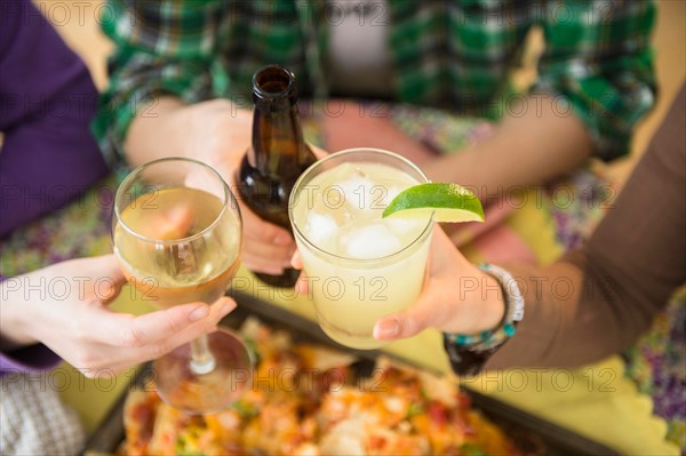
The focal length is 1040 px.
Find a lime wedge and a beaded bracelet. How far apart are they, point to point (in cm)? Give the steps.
Lime wedge: at (436, 204), depth: about 54.5 cm
Beaded bracelet: at (504, 324), depth: about 65.8 cm
Offset across the image: about 9.1 cm
Depth offset = 65.8 - 54.5 = 11.3 cm
Straight-line distance = sqrt(offset across the image^2 + depth offset^2) = sqrt(9.1^2 + 11.3^2) = 14.5 cm
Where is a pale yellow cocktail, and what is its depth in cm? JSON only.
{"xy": [358, 240], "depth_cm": 58.6}
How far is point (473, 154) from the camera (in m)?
0.85
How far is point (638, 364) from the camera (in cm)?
74.4
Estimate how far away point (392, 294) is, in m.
0.59
